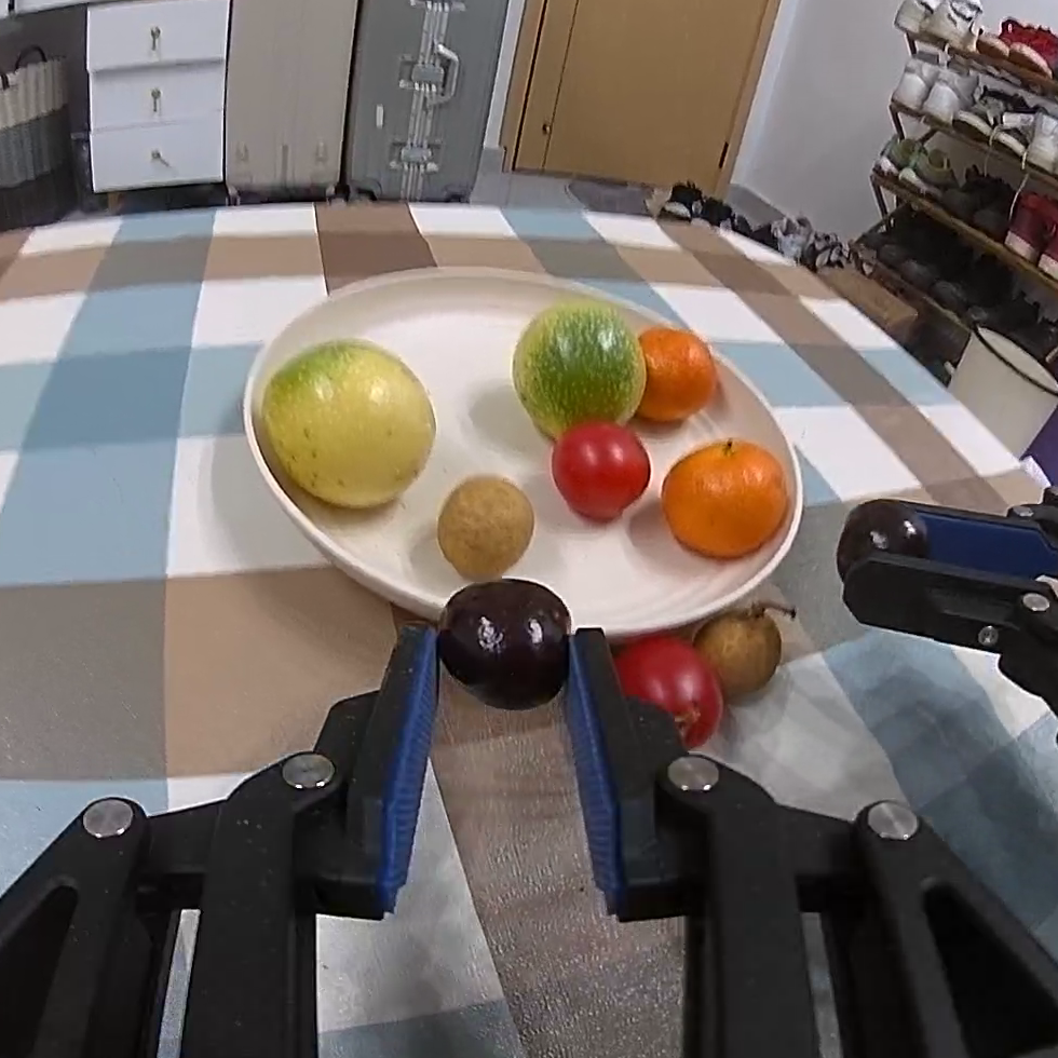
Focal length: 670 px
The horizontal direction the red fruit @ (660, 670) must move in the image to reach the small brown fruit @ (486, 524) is left.
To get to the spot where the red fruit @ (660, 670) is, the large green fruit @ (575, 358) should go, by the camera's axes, 0.5 inches right, 3.4 inches down and 2.7 inches back.
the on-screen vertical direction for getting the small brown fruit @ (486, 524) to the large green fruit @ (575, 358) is up
